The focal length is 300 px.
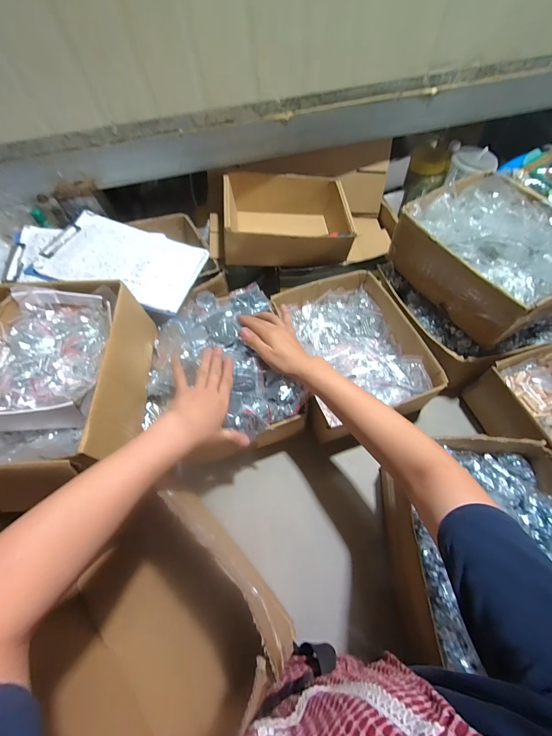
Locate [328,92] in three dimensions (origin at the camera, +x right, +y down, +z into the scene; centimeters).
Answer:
(10.7, -56.6, 61.9)

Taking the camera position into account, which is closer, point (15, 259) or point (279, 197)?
point (15, 259)

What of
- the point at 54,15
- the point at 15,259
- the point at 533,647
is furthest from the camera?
the point at 15,259

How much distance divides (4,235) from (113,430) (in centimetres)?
58.9

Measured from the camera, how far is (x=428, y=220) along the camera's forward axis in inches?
24.00

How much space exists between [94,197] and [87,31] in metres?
0.275

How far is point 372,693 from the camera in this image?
246 mm

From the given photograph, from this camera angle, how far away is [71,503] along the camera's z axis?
0.890ft

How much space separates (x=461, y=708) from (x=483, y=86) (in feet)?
3.467

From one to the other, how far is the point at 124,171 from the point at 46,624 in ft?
2.771

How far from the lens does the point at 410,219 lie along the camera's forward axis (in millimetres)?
583

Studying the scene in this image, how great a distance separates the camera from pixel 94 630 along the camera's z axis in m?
0.495

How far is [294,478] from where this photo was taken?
59.3 centimetres

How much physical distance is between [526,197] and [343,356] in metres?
0.476

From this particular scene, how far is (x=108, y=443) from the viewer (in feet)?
1.371

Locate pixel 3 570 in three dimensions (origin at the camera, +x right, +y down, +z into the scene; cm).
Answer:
(-19.9, 14.8, 22.0)

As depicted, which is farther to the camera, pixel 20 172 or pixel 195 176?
pixel 195 176

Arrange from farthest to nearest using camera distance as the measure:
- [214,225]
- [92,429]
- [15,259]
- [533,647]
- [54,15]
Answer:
[214,225]
[15,259]
[54,15]
[92,429]
[533,647]

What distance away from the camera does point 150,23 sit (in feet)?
1.607

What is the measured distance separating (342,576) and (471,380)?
17.30 inches

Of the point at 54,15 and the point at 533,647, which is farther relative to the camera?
the point at 54,15

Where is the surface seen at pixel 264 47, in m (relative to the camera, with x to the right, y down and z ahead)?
(-0.020, -0.580, 0.544)

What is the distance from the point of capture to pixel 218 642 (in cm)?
47.9
